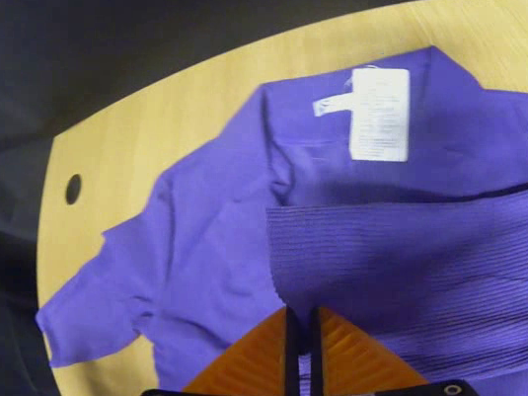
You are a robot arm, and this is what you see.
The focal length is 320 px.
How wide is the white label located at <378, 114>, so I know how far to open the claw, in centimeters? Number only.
4.6
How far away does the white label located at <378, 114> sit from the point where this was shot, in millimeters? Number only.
246
